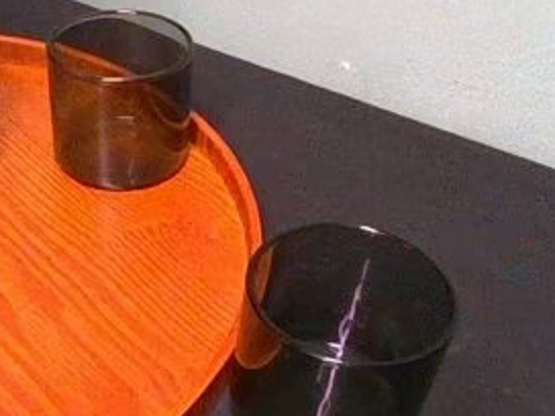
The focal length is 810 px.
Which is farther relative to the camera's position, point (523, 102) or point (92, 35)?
point (523, 102)

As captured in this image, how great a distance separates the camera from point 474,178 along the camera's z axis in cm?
41.6

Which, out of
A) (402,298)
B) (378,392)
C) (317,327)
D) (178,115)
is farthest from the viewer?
(178,115)

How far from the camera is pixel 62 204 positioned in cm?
35.6

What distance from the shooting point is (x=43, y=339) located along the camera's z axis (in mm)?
289

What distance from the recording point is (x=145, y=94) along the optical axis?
0.344 m

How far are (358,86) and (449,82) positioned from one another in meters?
0.052

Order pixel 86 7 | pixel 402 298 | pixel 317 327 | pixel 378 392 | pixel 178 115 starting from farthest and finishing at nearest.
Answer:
1. pixel 86 7
2. pixel 178 115
3. pixel 317 327
4. pixel 402 298
5. pixel 378 392

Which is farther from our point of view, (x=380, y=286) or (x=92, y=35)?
(x=92, y=35)

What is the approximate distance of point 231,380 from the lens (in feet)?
0.905

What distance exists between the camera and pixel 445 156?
42.9 centimetres

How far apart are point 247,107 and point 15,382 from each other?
0.743 feet

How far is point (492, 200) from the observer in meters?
0.401

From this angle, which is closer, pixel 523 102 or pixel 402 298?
pixel 402 298

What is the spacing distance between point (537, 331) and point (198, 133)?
0.175 metres

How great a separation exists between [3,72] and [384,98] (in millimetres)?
214

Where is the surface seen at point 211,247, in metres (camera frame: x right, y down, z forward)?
(-0.029, 0.017, 0.343)

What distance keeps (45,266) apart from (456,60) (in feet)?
0.785

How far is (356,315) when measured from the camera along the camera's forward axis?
29.4 cm

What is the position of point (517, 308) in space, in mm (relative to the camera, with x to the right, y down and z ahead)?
(96, 42, 342)

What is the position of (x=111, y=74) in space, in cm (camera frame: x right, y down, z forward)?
(-8.1, -6.4, 39.0)

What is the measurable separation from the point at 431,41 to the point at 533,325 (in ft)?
0.562

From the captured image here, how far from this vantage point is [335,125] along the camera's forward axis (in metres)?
0.443
